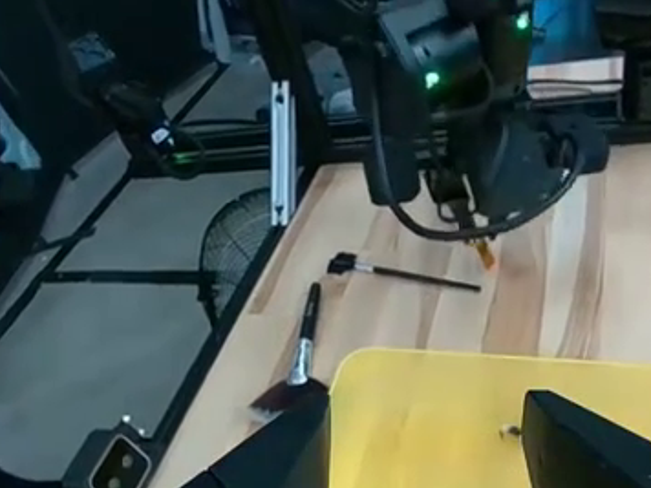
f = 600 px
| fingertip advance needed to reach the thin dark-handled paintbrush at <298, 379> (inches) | 13 |
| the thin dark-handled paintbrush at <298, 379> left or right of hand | left |
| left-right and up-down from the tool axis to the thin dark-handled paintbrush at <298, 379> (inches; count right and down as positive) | [-3, 6] |
